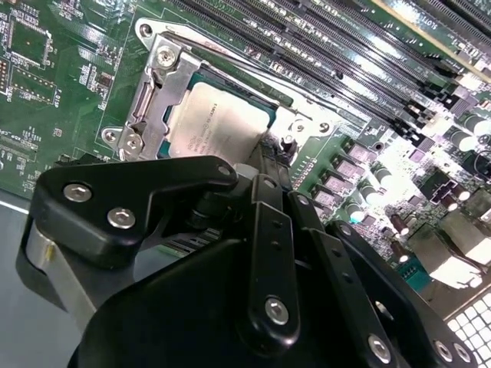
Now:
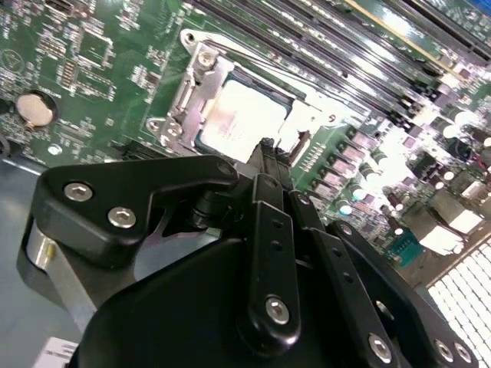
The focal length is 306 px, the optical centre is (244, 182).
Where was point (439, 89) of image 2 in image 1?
[455, 92]
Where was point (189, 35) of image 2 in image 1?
[146, 26]
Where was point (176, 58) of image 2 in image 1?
[131, 55]
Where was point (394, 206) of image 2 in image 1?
[399, 230]
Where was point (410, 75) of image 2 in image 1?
[420, 76]
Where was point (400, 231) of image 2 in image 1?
[405, 258]
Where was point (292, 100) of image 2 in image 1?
[275, 106]
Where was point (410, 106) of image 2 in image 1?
[418, 114]
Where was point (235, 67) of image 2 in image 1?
[204, 65]
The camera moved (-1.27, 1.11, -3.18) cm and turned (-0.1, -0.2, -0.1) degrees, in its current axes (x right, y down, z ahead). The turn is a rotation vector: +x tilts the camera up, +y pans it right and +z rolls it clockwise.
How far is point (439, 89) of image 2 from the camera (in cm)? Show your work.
In image 1: (455, 92)
Lens distortion: small
Corrected for the turn = (455, 92) rotated by (0.1, 0.2, 0.1) degrees = (457, 92)
Shift in x = 457 - 439 = 18 px
Pixels from centre = 457 - 244 = 213 px
Depth = (focal length * move right - pixels from centre * move ahead) / shift = (306 * (-1.27) - 213 * (-3.18)) / 18 = (-388.62 - (-677.34)) / 18 = 288.72 / 18 = 16.0 cm
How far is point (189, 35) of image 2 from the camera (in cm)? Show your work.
In image 1: (146, 26)
Lens distortion: small
Corrected for the turn = (146, 26) rotated by (0.1, 0.2, 0.1) degrees = (147, 25)
Shift in x = 147 - 189 = -42 px
Pixels from centre = 147 - 244 = -97 px
Depth = (focal length * move right - pixels from centre * move ahead) / shift = (306 * (-1.27) - (-97) * (-3.18)) / (-42) = (-388.62 - 308.46) / (-42) = -697.08 / (-42) = 16.6 cm
